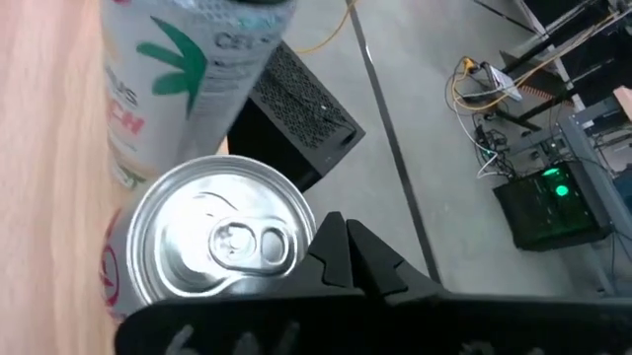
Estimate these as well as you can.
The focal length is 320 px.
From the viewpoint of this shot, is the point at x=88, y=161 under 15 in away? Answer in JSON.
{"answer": true}
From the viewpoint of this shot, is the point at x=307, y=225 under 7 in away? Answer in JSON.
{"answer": true}
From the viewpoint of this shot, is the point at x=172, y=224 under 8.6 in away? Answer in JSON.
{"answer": true}
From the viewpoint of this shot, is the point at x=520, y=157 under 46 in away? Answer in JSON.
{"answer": false}
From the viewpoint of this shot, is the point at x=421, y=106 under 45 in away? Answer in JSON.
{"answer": false}
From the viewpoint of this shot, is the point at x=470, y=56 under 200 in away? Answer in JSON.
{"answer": true}
